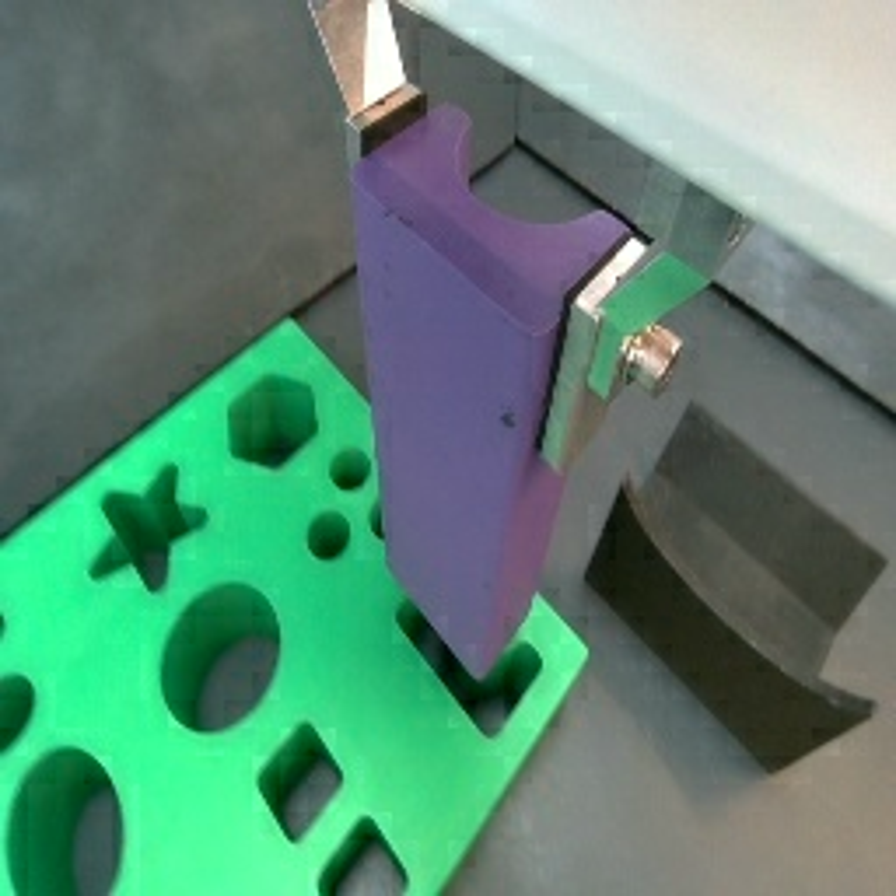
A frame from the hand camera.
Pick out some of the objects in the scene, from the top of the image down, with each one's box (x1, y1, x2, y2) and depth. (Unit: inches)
green board with holes: [0, 322, 584, 896], 10.8 in
black curved block: [588, 406, 886, 770], 12.3 in

